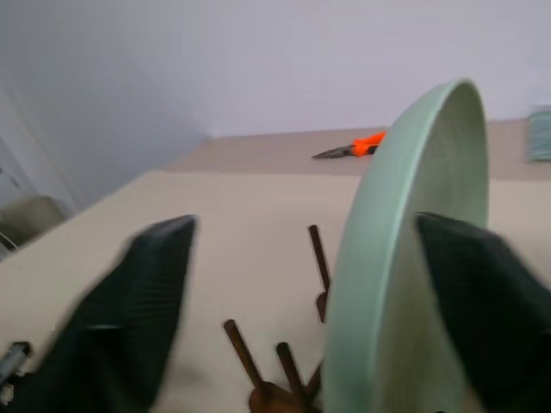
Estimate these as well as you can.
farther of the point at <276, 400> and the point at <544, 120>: point at <544, 120>
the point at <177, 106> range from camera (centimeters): 89
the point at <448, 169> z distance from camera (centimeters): 18
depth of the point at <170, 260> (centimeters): 8
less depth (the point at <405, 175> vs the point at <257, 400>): point at <405, 175>
